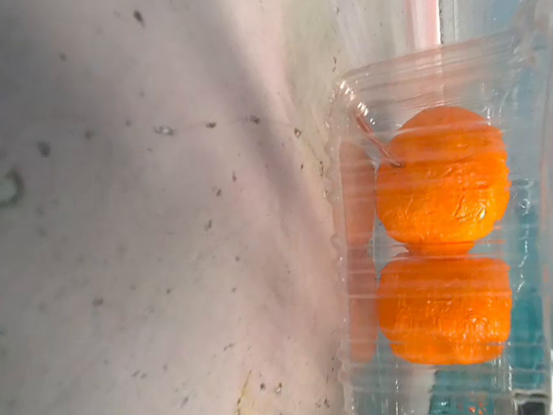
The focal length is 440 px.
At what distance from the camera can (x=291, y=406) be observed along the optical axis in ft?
0.49

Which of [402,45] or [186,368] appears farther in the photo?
[402,45]

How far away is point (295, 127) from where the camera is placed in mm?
133

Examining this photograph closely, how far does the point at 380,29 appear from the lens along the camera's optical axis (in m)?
0.19

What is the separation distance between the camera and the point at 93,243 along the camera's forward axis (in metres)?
0.08

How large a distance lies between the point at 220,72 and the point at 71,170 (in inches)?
1.55

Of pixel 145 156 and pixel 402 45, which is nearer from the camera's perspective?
pixel 145 156

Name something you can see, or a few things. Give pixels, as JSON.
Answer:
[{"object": "oranges", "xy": [443, 186]}]

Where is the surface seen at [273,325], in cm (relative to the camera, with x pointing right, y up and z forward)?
(0.0, -3.4, 13.3)

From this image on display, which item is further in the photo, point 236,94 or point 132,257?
point 236,94

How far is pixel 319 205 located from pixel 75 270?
0.297 ft

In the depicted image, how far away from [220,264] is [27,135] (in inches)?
1.92

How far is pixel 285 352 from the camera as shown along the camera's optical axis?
143 mm

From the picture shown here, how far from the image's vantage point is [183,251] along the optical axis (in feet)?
0.32

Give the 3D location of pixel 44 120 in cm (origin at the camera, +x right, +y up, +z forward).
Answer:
(-3.2, 1.1, 7.2)

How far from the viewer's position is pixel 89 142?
78mm

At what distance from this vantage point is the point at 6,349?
7.0 cm

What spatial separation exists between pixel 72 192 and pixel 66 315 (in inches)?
0.71
